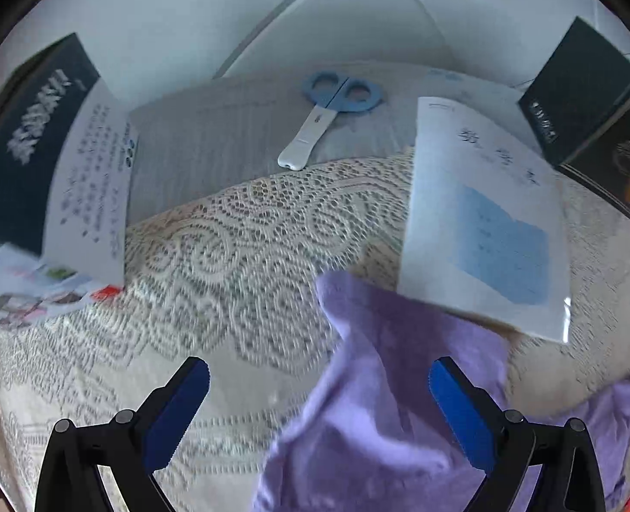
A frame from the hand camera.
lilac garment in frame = Yes.
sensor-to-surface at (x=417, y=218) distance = 180 mm.
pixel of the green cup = Not in this picture.
